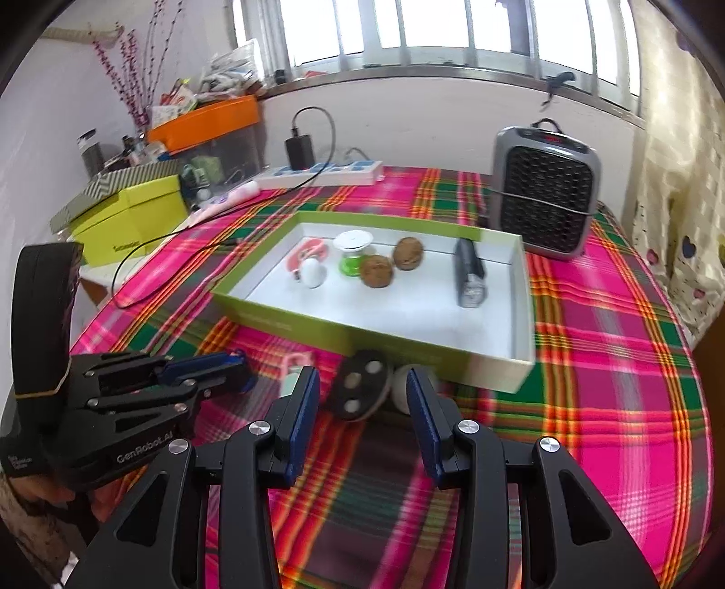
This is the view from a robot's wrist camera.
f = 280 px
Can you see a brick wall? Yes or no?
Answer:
No
depth check: the spot at column 445, row 482 vs the spot at column 560, row 375, which is farther
Answer:
spot at column 560, row 375
Locate any box wall with one point. (Use 'none' if it's out of view.)
Answer:
column 316, row 332
